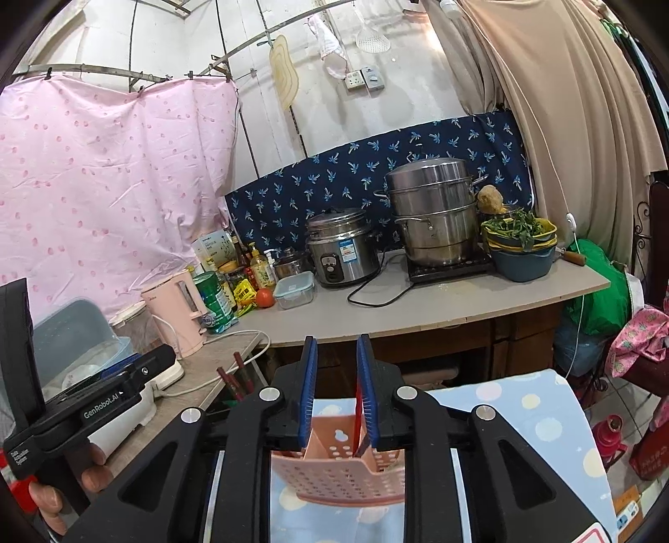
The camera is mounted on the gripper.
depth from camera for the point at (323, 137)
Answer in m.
That's 1.105m.

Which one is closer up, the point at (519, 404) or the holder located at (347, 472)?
The holder located at (347, 472) is the nearer one.

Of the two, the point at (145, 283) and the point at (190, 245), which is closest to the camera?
The point at (145, 283) is the nearer one.

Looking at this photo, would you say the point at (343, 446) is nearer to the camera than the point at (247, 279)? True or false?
true

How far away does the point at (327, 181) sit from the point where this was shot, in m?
Roughly 1.077m.

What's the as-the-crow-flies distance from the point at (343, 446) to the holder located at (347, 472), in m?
Somewhere around 0.072m.

